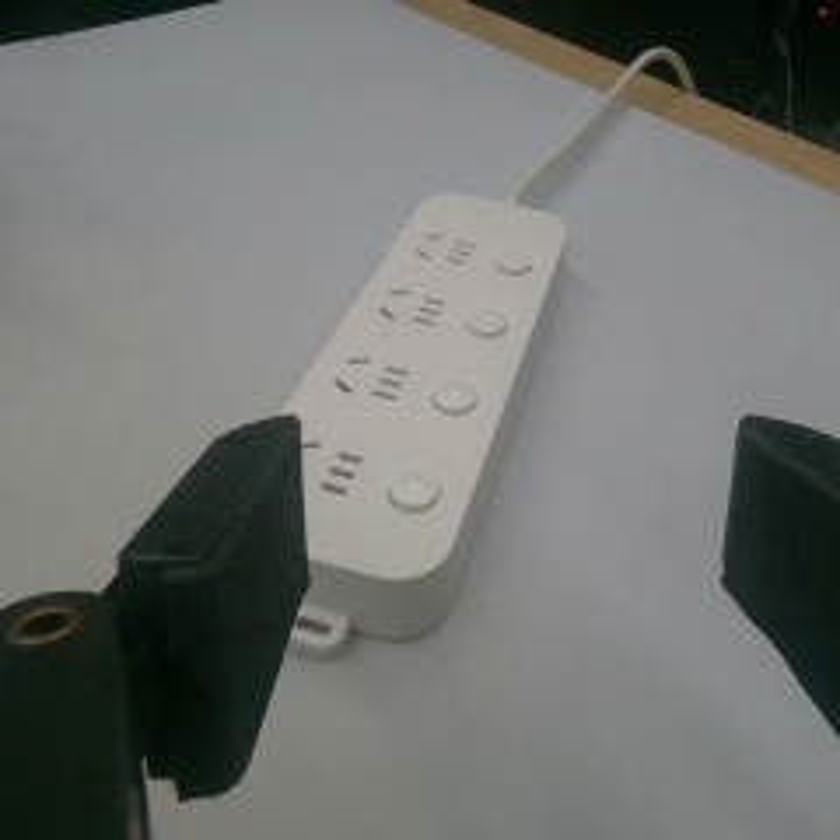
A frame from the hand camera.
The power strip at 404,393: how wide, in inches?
The power strip at 404,393 is approximately 2.7 in in width.
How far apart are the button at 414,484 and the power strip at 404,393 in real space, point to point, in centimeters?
A straight line from the button at 414,484 to the power strip at 404,393 would be 4.0 cm long.
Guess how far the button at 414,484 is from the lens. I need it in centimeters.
From the lens, the button at 414,484 is about 22.3 cm away.
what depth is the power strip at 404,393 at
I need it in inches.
From where the picture was taken, the power strip at 404,393 is about 9.9 in away.
